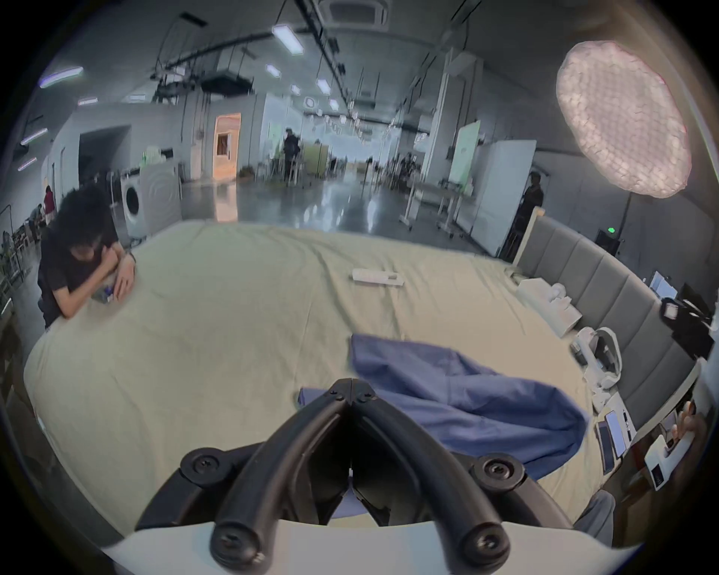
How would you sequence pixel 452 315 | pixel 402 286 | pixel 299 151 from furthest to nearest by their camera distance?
pixel 299 151
pixel 402 286
pixel 452 315

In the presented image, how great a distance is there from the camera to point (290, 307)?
476 millimetres

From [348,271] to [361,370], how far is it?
0.366 metres

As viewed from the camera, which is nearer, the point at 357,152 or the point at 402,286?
the point at 402,286

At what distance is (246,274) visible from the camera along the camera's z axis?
555mm

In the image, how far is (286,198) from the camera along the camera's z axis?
12.048 ft

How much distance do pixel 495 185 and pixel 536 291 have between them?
2.908 meters

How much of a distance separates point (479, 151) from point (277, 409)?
184.27 inches

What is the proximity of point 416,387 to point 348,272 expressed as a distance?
41.9 centimetres

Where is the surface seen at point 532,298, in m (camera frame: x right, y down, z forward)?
(0.683, 0.042, 0.659)

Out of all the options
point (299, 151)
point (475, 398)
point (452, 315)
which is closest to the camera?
point (475, 398)

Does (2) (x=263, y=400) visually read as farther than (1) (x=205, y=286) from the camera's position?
No

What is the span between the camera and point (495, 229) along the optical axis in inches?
104.14

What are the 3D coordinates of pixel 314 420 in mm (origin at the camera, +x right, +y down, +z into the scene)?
(-17, 50, 69)

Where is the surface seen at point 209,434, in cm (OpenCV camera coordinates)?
(-21.4, 21.0, 20.6)

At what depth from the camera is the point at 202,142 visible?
14.793 ft

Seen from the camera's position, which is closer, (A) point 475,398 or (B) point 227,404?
(B) point 227,404

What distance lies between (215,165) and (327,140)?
149.06 inches

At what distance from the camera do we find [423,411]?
0.264 metres

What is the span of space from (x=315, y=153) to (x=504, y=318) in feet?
21.733

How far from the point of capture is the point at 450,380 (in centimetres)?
33.4

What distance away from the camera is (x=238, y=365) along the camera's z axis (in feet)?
1.046

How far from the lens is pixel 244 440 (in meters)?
0.217
